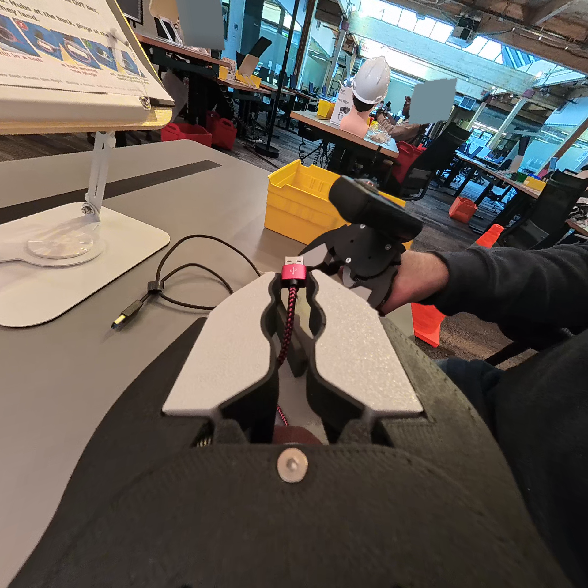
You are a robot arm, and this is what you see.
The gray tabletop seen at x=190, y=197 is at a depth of 20.7 inches.
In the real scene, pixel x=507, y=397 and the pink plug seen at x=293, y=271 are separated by 12.0 inches, point to point.
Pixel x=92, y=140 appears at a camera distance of 87.1 inches.
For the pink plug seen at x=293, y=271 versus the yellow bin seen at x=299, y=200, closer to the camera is the pink plug.
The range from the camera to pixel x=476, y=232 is 149.6 inches.
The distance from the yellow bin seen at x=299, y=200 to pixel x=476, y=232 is 174.7 inches.
